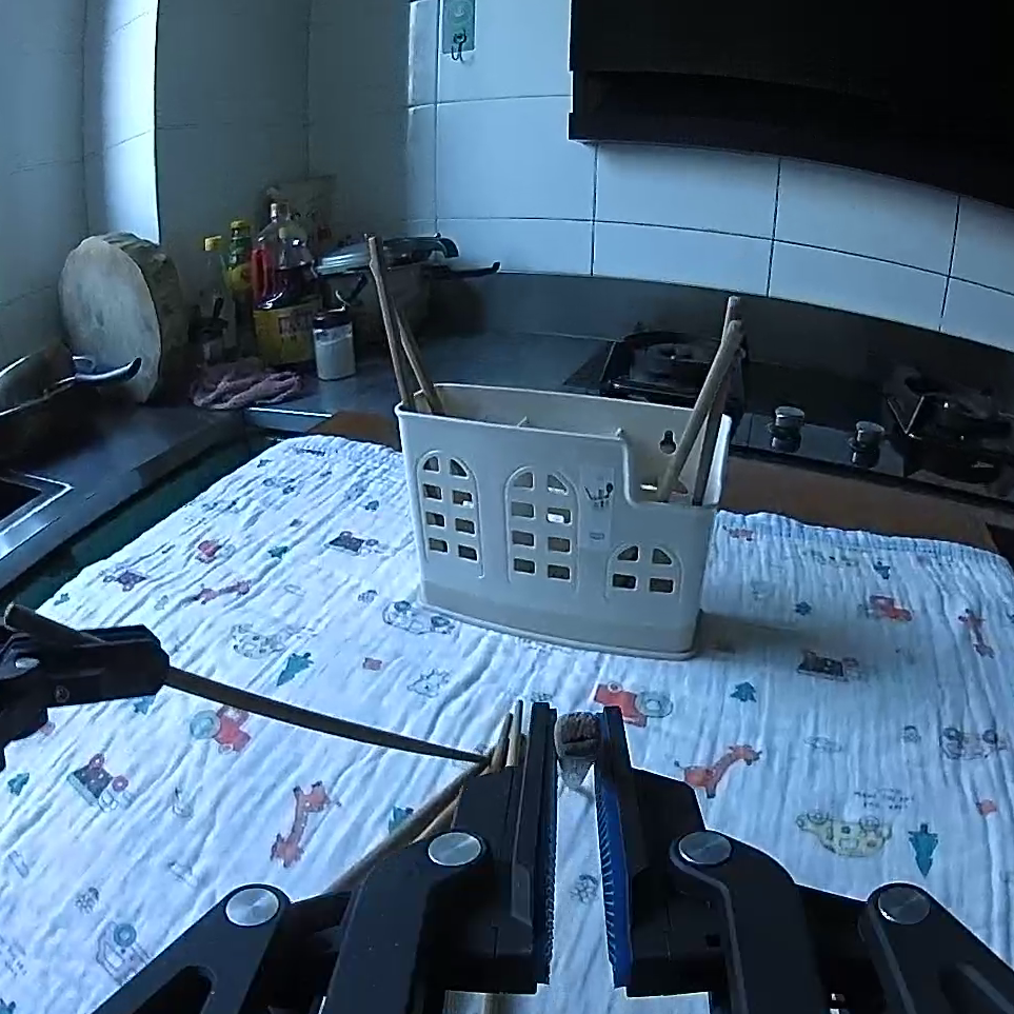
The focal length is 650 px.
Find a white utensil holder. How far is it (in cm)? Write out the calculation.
Position in the image: (542, 533)
Edge pixels: (410, 496), (710, 538)
Span in the image = sqrt((710 - 410)**2 + (538 - 496)**2) = 303 px
Real span ~ 18.4 cm
Distance from the camera = focal length * real span / span in the image = 650 * 18.4 / 303 = 39.5 cm
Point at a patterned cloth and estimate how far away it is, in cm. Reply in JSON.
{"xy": [870, 718], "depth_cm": 35.5}
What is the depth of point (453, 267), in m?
1.10
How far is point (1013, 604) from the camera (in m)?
0.45
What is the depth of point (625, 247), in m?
1.09
